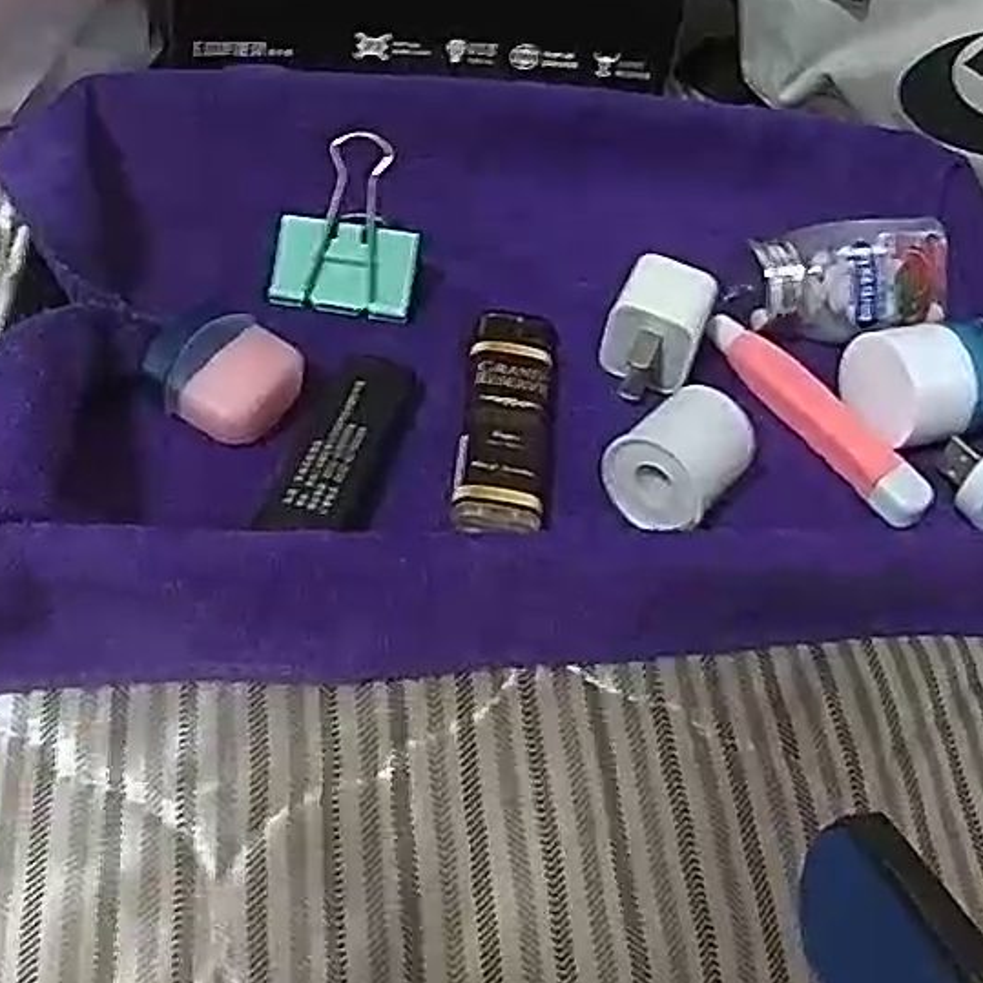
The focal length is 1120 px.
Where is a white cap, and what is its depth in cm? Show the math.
Pixel: (672, 453)
Endpoints: (640, 421), (717, 498)
Span in pixels = sqrt((717 - 640)**2 + (498 - 421)**2) = 109 px
True span ~ 2.8 cm
Depth = focal length * true span / span in pixels = 1120 * 2.8 / 109 = 28.8 cm
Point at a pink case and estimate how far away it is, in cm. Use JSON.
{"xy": [216, 378], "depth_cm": 29.1}
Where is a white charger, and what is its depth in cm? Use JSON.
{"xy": [661, 321], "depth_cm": 30.6}
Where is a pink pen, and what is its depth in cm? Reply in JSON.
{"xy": [823, 416], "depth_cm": 30.6}
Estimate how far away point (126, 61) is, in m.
0.413
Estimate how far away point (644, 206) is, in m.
0.383
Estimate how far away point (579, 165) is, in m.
0.383
